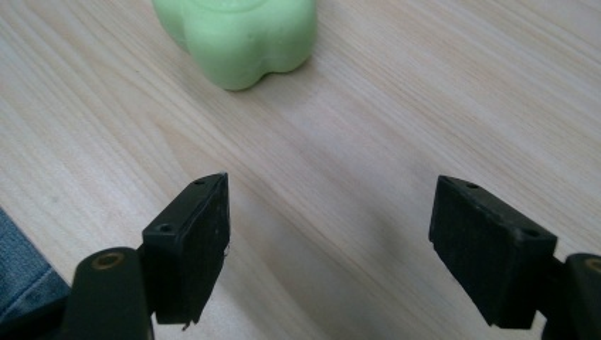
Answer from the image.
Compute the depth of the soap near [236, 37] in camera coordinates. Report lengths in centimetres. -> 10.8 cm
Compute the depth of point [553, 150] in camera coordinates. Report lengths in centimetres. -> 13.0 cm
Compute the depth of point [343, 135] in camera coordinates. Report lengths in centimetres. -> 13.2 cm
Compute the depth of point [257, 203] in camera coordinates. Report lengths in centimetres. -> 12.5 cm
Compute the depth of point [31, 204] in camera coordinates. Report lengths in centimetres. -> 12.5 cm
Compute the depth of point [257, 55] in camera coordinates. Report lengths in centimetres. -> 11.6 cm
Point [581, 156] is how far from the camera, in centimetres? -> 13.0 cm
